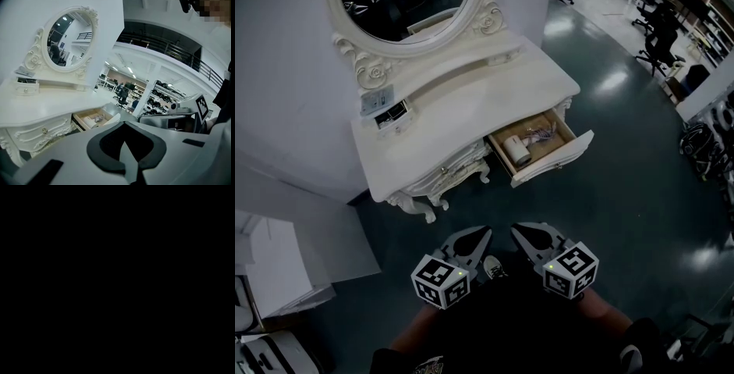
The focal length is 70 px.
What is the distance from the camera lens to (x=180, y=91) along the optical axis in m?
2.071

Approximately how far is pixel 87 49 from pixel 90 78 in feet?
1.313

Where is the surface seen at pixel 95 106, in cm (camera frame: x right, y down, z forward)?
(-18.3, 12.8, 58.3)

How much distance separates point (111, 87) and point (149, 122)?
5.216m

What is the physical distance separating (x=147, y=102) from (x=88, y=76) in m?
2.476

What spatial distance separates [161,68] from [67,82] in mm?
3225

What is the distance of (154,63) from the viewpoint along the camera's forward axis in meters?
2.561

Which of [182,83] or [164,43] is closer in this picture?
[164,43]

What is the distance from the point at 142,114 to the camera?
2220 mm

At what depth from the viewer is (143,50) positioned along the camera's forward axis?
236.3 cm

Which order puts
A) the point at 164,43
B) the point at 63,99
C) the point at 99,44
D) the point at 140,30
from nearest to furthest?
the point at 63,99 → the point at 99,44 → the point at 164,43 → the point at 140,30

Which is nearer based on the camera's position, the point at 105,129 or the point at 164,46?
the point at 105,129

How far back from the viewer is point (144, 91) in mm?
2505

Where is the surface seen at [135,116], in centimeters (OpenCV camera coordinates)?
(84.2, 101.4, 261.8)

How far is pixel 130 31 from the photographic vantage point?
3445 millimetres

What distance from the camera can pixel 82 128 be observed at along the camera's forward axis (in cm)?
41.0

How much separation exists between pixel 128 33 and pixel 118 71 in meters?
3.179

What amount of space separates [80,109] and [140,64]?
3.963 m

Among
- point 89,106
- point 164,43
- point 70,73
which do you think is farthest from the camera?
point 164,43

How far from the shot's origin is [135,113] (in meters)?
2.641

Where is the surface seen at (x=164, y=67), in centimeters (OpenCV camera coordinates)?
(205.7, -104.5, 224.1)

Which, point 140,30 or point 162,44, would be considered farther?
point 140,30

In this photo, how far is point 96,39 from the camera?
0.655m
